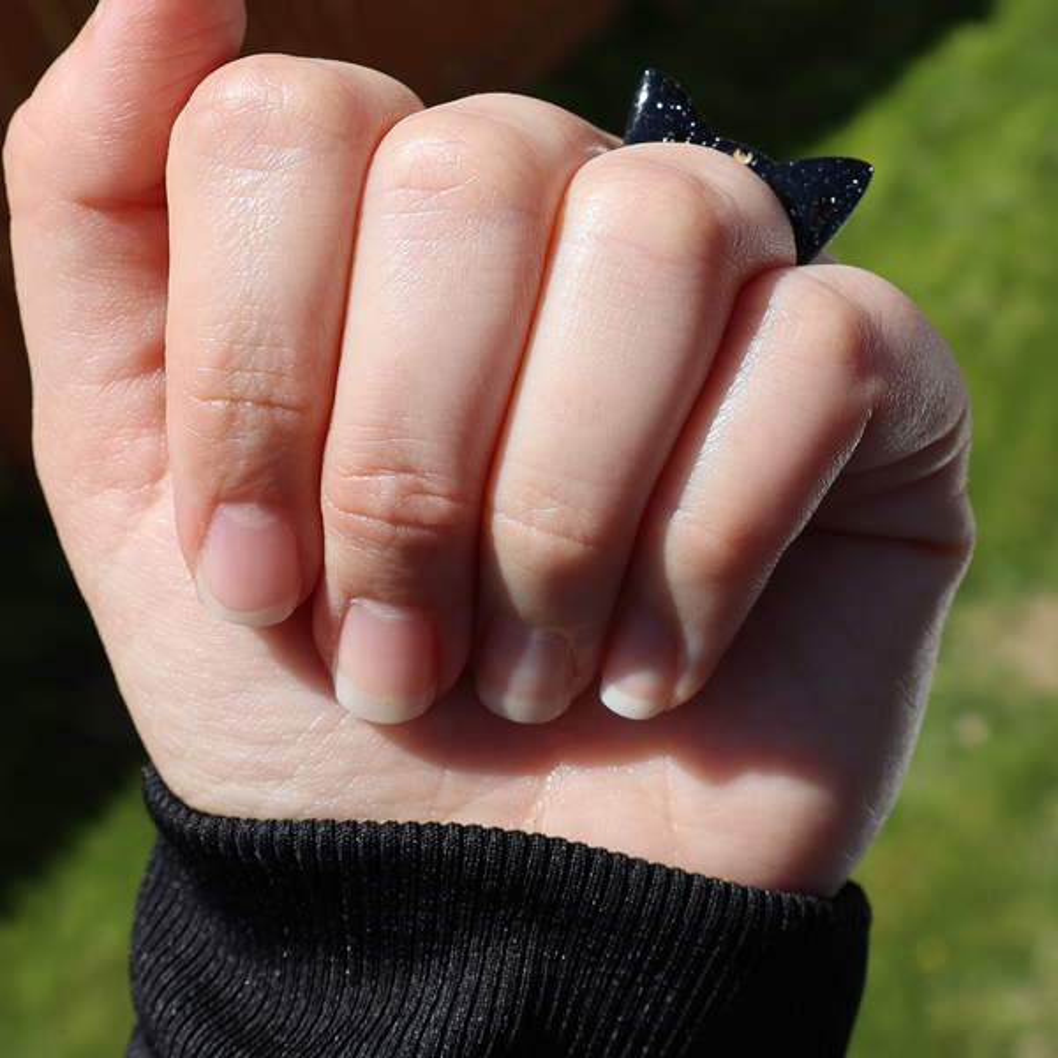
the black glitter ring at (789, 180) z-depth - 17 cm.
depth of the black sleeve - 17 cm.
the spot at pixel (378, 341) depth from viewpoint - 15 cm.
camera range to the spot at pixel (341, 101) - 16 cm.
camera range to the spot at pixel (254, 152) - 15 cm.
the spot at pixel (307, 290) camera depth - 15 cm.
